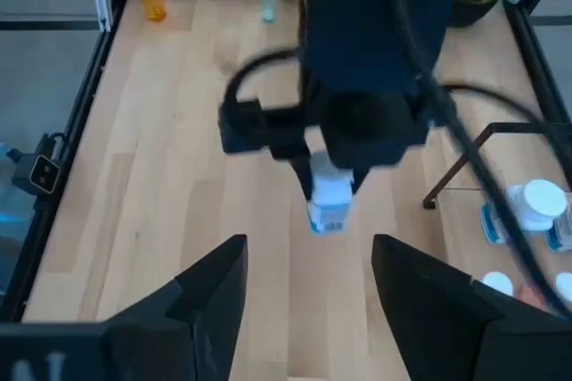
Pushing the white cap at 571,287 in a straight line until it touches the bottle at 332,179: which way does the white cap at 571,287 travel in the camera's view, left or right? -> Left.
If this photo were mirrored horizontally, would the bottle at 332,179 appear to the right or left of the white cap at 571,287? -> Right.
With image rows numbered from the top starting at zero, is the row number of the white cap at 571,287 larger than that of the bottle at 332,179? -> Yes.
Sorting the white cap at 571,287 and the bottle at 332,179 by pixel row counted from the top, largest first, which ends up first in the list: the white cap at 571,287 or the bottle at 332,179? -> The white cap.
